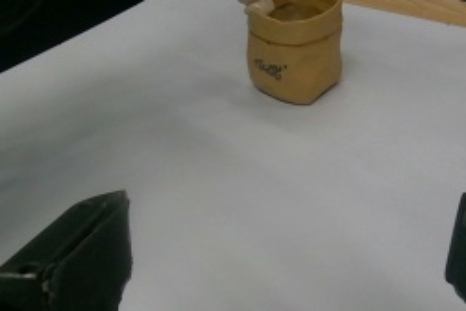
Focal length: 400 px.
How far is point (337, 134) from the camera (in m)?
0.32
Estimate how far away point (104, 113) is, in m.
0.40
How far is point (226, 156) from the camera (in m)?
0.32
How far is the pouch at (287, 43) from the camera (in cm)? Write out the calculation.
Real size ≈ 7.5 cm
Edges: (248, 43), (339, 43)
Size in pixels = 339 - 248 = 91 px
Distance = focal length * real size / size in pixels = 400 * 7.5 / 91 = 33.0 cm
